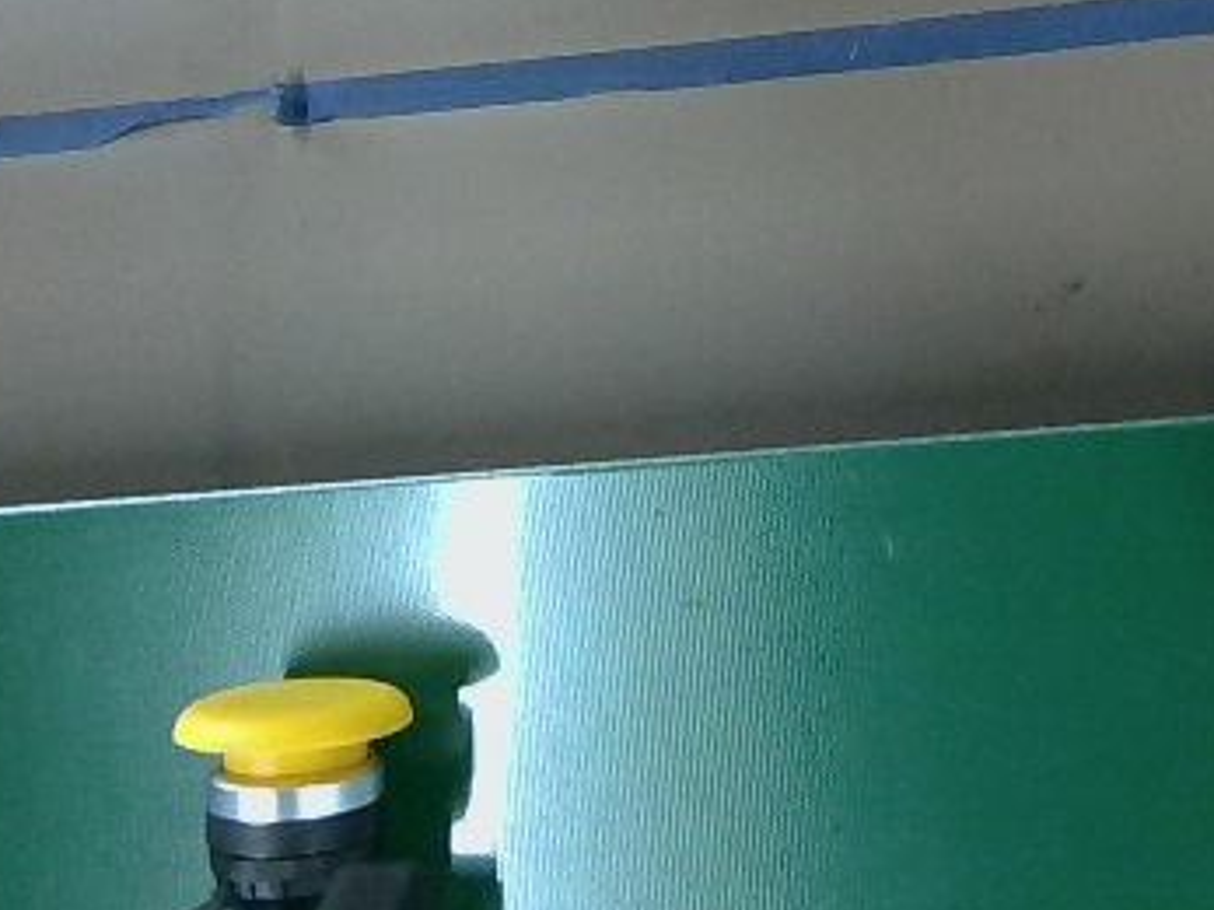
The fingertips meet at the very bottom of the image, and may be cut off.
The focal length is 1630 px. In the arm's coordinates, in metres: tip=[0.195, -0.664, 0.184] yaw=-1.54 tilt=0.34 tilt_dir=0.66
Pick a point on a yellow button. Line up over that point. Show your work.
Yellow button: pixel (285, 729)
Where the gripper would land: (1013, 762)
Error right in the picture ~ -0.125 m
Error up in the picture ~ 0.007 m
Picture right, in the arm's axes = (cos(yaw), sin(yaw)) = (cos(-1.54), sin(-1.54)) = (0.031, -1.000)
Picture up, in the arm's axes = (-sin(yaw), cos(yaw)) = (1.000, 0.031)
Move = error right * picture right + error up * picture up = -0.125 * (0.031, -1.000) + 0.007 * (1.000, 0.031) = (0.003, 0.125) m
Goal = tip + move = (0.195, -0.664) + (0.003, 0.125) = (0.198, -0.539) m
Distance to move = sqrt(0.003**2 + 0.125**2) = 0.125 m
Lined up already (within 0.02 m)? 0.125 >= 0.02, so no
